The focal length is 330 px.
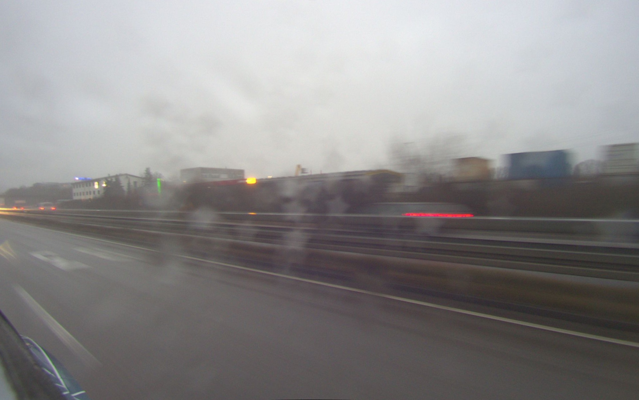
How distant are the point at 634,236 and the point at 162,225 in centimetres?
1268

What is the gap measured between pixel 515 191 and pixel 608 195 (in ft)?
13.3

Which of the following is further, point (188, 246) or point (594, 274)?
point (188, 246)

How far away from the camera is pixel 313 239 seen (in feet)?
24.2

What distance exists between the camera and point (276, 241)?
320 inches

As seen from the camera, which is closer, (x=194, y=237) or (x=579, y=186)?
(x=194, y=237)

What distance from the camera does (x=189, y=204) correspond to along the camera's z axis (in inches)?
1566

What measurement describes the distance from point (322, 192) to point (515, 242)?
20.4 meters

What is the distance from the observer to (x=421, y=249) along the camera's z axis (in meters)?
5.81

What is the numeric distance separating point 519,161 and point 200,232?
3321 cm

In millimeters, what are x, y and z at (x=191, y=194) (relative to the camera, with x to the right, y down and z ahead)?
(-14847, -534, 39910)

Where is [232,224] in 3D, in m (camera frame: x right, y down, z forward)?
(-2.67, 0.81, 10.74)

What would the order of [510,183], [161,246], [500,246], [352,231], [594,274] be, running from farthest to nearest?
[510,183] → [161,246] → [352,231] → [500,246] → [594,274]

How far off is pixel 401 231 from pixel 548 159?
32.7 meters

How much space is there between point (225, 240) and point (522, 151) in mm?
32220

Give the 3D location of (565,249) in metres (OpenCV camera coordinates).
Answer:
(3.38, 0.66, 4.47)

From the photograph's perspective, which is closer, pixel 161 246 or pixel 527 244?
pixel 527 244

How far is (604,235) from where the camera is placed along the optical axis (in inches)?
174

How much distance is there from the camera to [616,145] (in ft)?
93.0

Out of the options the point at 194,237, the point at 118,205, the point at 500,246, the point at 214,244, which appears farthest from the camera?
the point at 118,205

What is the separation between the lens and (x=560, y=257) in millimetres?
4473

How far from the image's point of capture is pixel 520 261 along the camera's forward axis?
4.79 meters

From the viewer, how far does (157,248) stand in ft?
37.2
